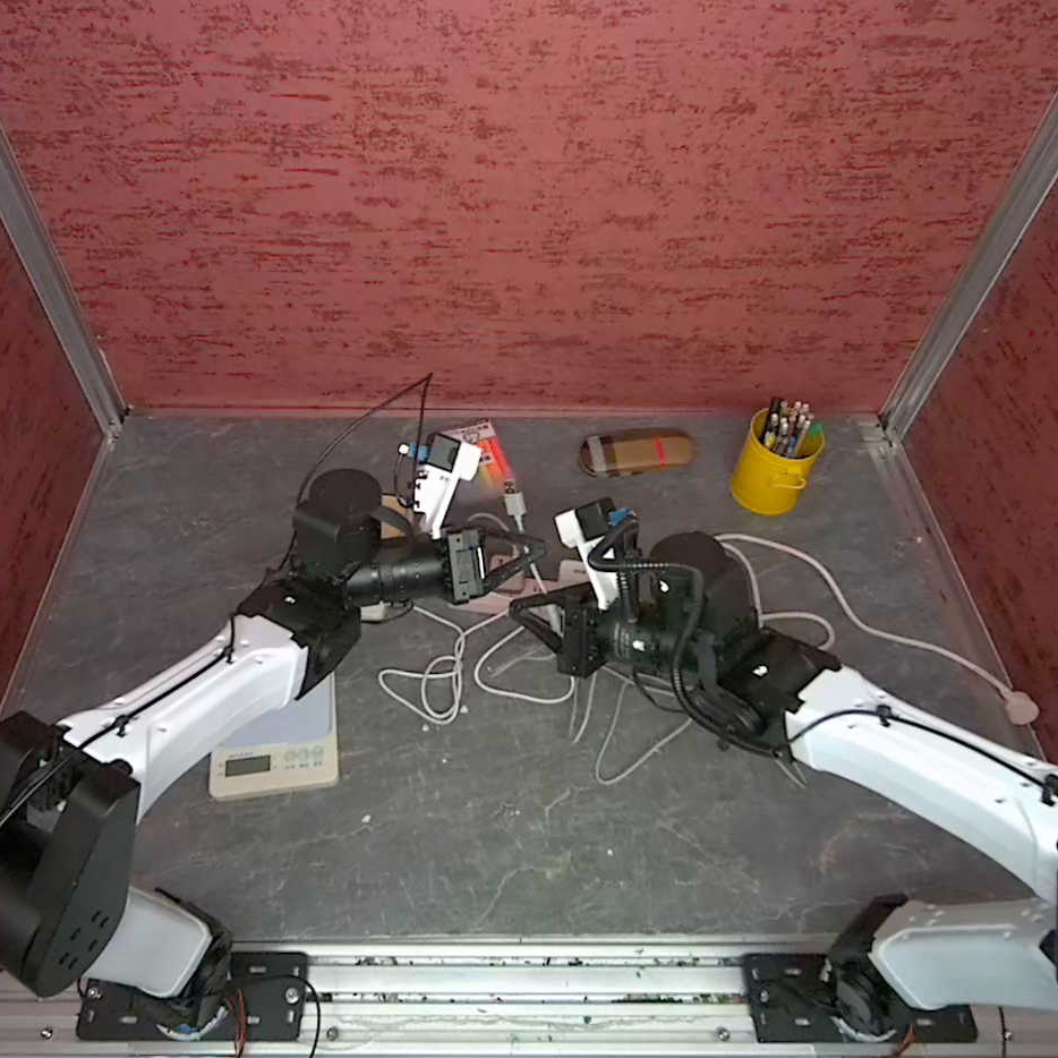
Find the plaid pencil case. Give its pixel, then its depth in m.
(621, 452), 1.148 m
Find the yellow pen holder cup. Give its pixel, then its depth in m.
(783, 438), 0.999 m
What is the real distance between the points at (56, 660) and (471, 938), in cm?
57.6
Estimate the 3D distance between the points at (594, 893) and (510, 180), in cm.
78.4
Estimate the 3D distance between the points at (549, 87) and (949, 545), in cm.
81.9
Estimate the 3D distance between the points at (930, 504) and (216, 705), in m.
1.07
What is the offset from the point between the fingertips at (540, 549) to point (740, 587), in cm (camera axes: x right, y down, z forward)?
13.8, 1.8, -13.9
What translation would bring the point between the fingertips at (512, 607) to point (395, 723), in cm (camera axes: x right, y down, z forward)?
-12.4, 15.1, 14.5
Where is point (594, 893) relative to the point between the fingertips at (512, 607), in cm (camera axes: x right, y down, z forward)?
8.3, 28.9, 3.3
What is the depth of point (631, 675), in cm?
72.2
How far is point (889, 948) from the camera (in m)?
0.63
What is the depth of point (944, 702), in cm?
94.5
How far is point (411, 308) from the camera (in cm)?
111.8
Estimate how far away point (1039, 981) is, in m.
0.51
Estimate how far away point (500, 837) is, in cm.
85.4
